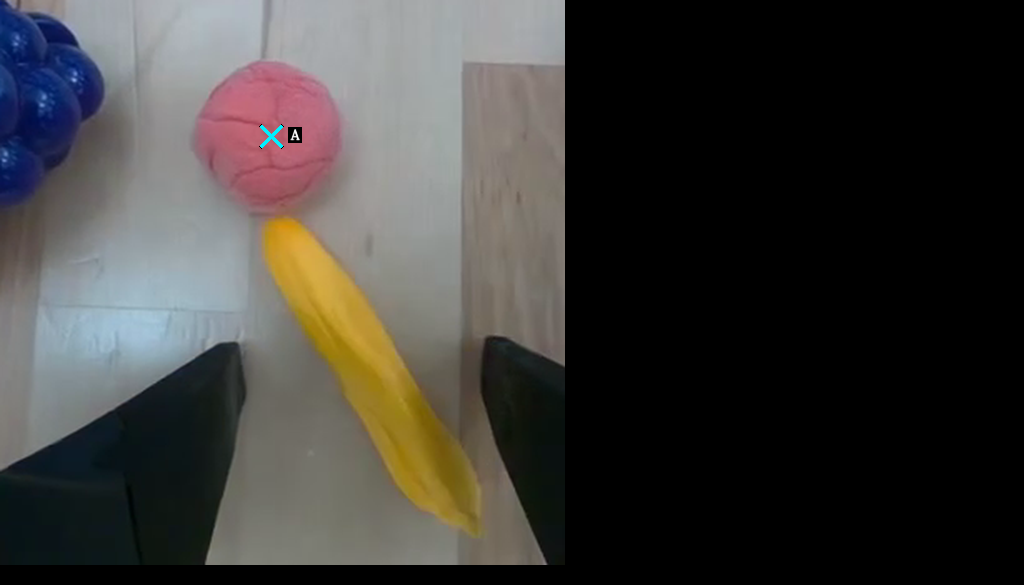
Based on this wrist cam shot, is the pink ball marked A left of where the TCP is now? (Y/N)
Y

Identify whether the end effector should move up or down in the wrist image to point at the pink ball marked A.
up

